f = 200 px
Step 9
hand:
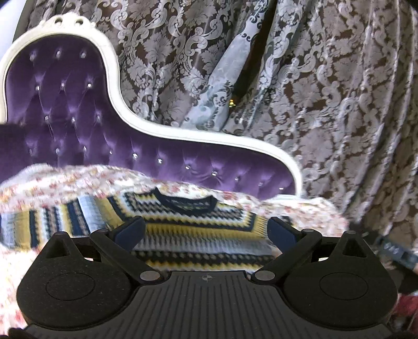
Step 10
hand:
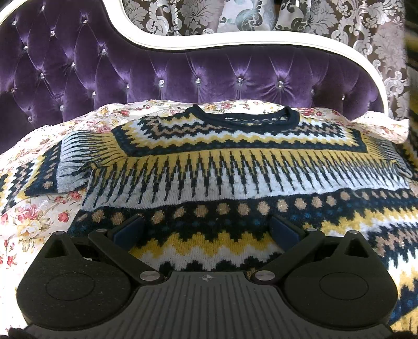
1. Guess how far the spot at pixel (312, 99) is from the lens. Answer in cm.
38.3
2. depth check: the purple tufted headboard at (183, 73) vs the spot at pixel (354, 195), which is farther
purple tufted headboard at (183, 73)
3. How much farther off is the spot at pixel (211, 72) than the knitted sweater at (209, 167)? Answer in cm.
20.4
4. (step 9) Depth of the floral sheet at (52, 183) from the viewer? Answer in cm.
41.8
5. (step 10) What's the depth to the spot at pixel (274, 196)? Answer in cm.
15.4
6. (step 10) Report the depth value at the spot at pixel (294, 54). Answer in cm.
34.7
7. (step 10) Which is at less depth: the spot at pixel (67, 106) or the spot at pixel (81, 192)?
spot at pixel (81, 192)
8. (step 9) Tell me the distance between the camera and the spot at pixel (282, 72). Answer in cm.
53.2
